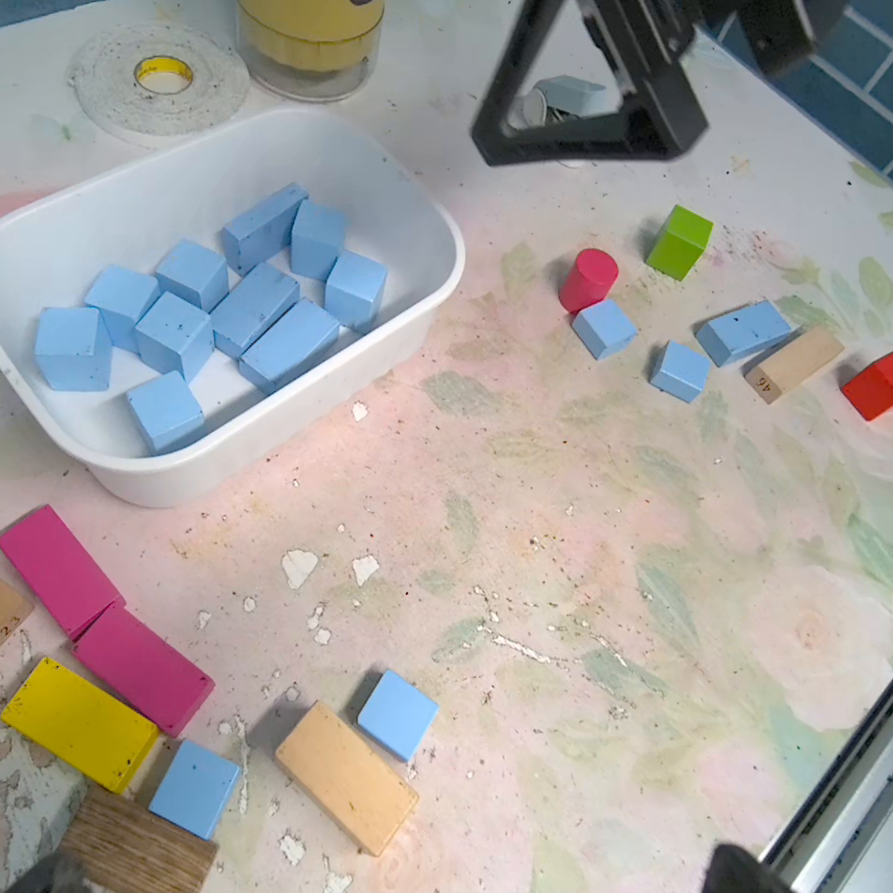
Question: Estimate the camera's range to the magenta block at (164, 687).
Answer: That's 0.285 m.

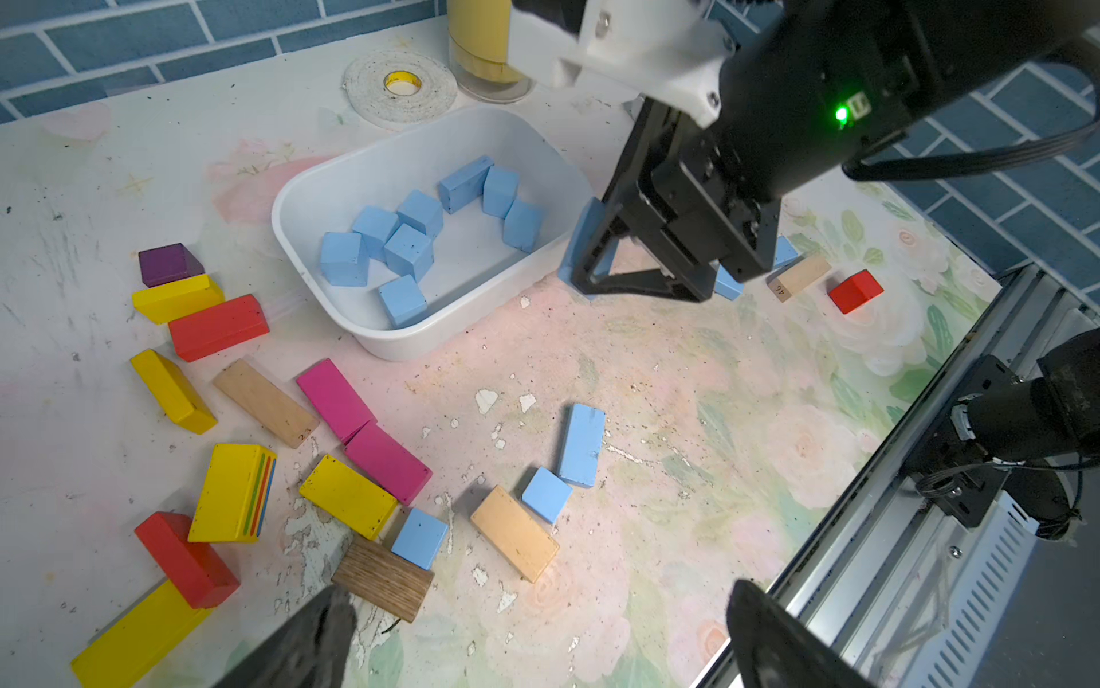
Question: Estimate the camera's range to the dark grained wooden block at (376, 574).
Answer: That's 0.251 m.

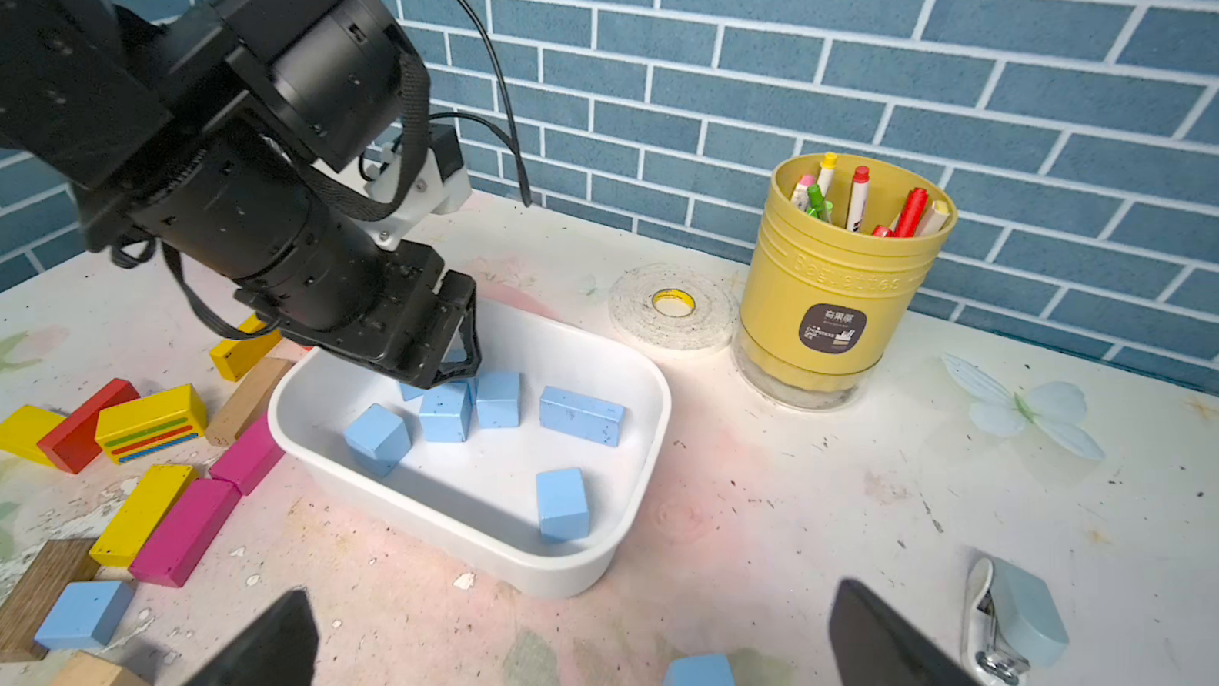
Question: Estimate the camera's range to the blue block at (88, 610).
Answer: That's 0.294 m.

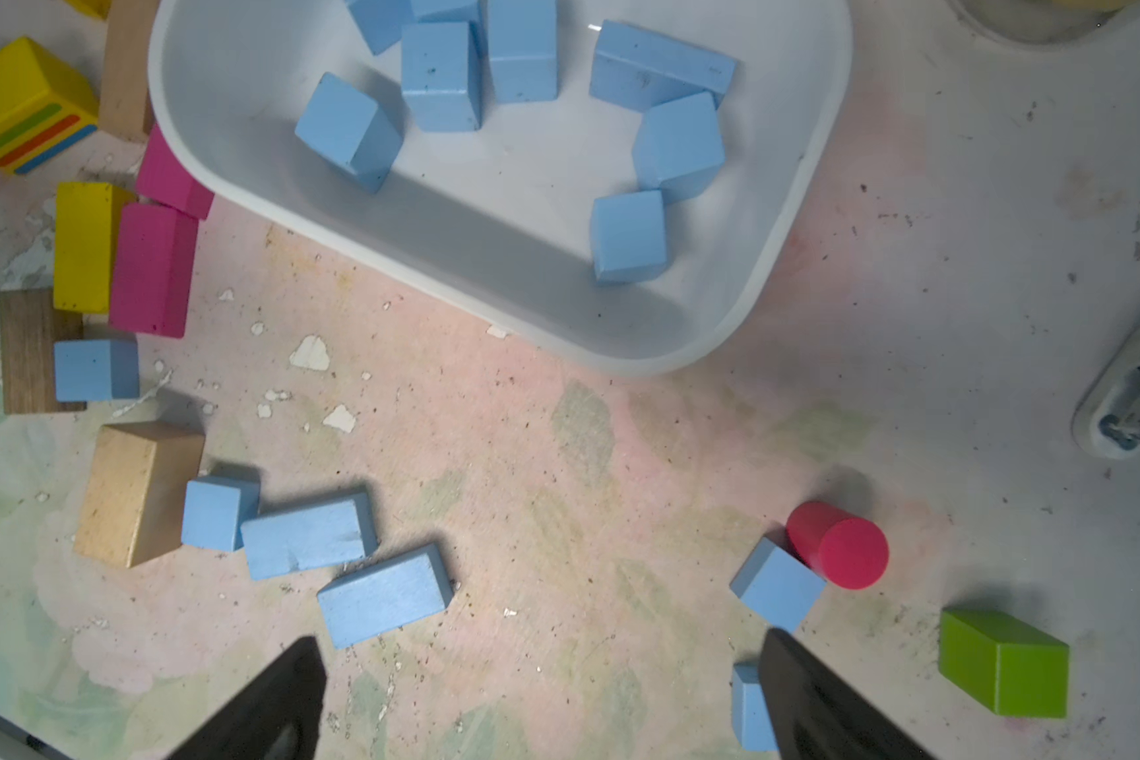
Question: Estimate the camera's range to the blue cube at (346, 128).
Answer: That's 0.200 m.

